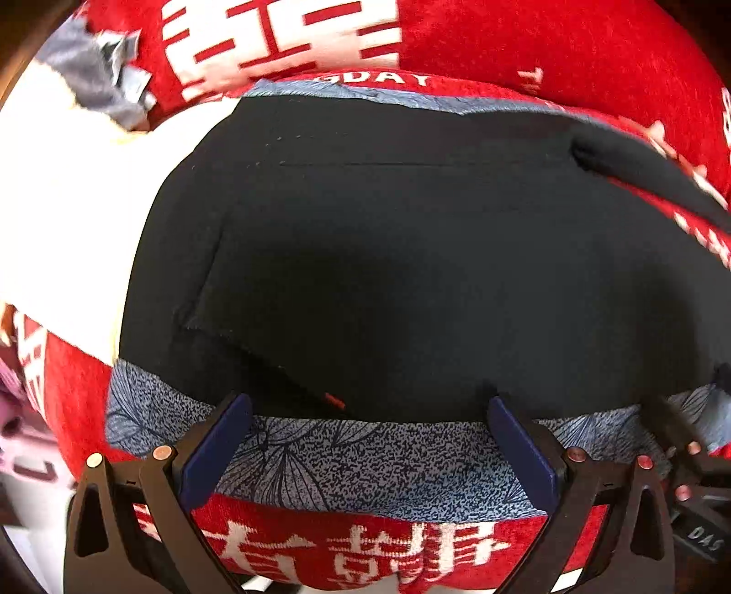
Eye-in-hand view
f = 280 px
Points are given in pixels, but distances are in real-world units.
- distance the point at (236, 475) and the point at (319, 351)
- 6.7 cm.
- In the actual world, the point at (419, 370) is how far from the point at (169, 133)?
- 37.3 cm.
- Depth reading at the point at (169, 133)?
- 22.7 cm.
